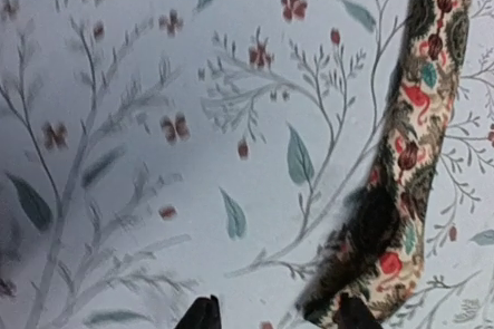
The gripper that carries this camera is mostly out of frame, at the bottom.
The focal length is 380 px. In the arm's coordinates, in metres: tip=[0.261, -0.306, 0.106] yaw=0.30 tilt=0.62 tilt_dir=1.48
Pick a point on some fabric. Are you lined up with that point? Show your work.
Fabric: at (376, 264)
Going straight down, the gripper lands at: (229, 245)
Gap right in the image: about 0.071 m
Gap up in the image: about -0.010 m
Image right, in the arm's axes = (cos(yaw), sin(yaw)) = (cos(0.30), sin(0.30)) = (0.955, 0.296)
Image up, in the arm's axes = (-sin(yaw), cos(yaw)) = (-0.296, 0.955)
Move = gap right * image right + gap up * image up = 0.071 * (0.955, 0.296) + (-0.010) * (-0.296, 0.955) = (0.071, 0.011) m
Goal = tip + move = (0.261, -0.306) + (0.071, 0.011) = (0.332, -0.295) m
Distance to move = sqrt(0.071^2 + 0.011^2) = 0.072 m
Lined up (within 0.02 m)? 0.072 >= 0.02, so no
